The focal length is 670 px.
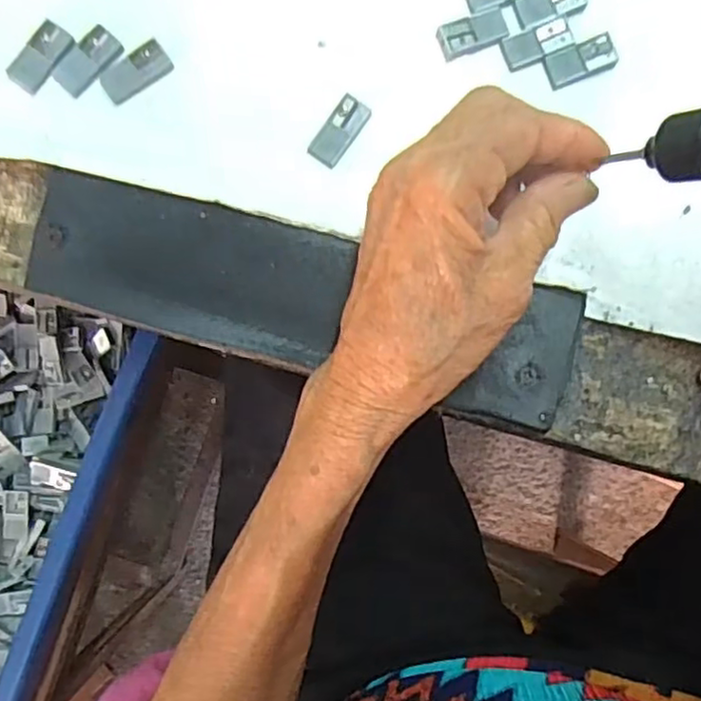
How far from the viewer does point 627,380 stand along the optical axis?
273 millimetres

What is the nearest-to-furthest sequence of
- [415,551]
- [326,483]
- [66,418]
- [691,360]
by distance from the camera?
1. [326,483]
2. [691,360]
3. [415,551]
4. [66,418]

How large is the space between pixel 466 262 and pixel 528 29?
0.454ft

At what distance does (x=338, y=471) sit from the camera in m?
0.218

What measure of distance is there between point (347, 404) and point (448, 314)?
0.044m

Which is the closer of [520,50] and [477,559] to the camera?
[520,50]

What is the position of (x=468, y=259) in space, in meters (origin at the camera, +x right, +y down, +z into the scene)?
(0.036, -0.027, 0.204)

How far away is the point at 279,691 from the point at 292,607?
0.038 meters

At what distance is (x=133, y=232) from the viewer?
258 mm

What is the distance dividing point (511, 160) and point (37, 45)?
0.194 m

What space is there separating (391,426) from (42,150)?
17.4 centimetres

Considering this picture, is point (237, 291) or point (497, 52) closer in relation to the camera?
point (237, 291)

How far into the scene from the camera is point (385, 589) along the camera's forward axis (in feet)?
1.087

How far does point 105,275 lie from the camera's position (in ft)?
0.841

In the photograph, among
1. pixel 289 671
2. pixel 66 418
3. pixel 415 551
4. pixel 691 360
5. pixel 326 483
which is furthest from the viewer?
pixel 66 418

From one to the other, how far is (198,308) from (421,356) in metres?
0.097

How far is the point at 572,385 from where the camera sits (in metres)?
0.272

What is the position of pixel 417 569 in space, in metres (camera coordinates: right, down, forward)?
(0.035, 0.116, 0.344)

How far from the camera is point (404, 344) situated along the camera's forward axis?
20.7cm

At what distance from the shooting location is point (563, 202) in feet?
0.751

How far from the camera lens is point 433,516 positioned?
1.189 feet

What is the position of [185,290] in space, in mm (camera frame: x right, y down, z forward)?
(-63, -22, 258)
